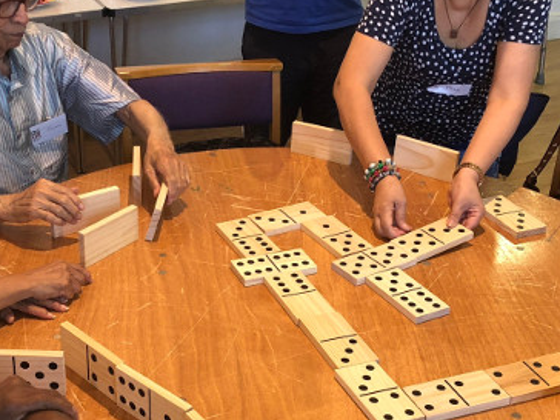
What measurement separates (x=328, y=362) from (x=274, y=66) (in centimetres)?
161

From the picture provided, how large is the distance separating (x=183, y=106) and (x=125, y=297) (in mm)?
1316

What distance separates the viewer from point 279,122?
10.6 feet

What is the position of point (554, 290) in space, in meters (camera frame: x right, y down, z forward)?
(0.62, 0.18, 2.07)

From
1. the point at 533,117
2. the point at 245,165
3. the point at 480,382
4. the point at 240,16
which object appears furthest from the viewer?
the point at 240,16

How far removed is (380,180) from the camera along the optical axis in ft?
7.72

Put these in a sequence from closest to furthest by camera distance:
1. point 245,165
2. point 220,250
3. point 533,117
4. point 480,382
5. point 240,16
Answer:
point 480,382 < point 220,250 < point 245,165 < point 533,117 < point 240,16

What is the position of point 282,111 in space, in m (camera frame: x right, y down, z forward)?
(0.01, -0.40, 3.61)

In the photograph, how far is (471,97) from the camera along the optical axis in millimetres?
2763

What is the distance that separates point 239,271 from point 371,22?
988mm

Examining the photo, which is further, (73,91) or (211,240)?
(73,91)

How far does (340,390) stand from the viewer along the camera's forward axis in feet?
5.55

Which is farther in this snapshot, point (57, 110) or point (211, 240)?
point (57, 110)

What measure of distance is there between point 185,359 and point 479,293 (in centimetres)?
71

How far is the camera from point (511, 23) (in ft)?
8.50

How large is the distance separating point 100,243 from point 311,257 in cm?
50

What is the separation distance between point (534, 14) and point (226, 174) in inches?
38.2

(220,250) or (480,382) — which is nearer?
(480,382)

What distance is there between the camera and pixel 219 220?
89.7 inches

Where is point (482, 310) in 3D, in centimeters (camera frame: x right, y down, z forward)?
(44, 22, 198)

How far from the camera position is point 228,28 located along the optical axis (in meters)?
5.33

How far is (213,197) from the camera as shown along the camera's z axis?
7.87 feet

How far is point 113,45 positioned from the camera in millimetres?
4317
